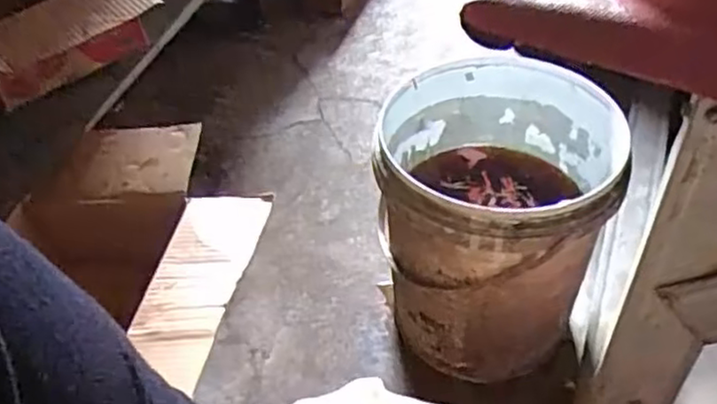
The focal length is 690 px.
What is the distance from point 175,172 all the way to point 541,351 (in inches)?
21.96

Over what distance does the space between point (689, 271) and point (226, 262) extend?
470mm

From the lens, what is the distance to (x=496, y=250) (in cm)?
75.6

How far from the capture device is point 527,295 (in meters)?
0.833

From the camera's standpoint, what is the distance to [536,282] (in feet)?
2.651

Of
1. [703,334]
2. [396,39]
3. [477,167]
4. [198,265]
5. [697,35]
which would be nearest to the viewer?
[697,35]

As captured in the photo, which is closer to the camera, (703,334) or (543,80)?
(703,334)

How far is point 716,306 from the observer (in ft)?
1.816

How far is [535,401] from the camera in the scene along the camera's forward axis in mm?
953

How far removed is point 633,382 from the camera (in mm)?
655

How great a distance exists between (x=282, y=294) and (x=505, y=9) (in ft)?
2.485

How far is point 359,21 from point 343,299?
0.829 m

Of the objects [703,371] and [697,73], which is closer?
[697,73]

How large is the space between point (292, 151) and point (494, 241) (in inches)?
26.34

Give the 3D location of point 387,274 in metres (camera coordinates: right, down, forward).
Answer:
(0.047, 0.115, 1.116)

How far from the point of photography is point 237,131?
54.15 inches

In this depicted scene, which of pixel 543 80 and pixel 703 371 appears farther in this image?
pixel 703 371

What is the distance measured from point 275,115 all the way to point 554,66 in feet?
2.121

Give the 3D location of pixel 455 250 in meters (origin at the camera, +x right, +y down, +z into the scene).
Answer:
(0.110, 0.054, 0.783)

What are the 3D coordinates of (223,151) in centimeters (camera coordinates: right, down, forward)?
(-25.9, -9.8, 133.6)

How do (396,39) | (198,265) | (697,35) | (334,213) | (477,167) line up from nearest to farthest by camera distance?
(697,35) → (198,265) → (477,167) → (334,213) → (396,39)

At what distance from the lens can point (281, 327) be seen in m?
1.060

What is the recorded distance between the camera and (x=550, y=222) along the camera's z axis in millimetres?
730
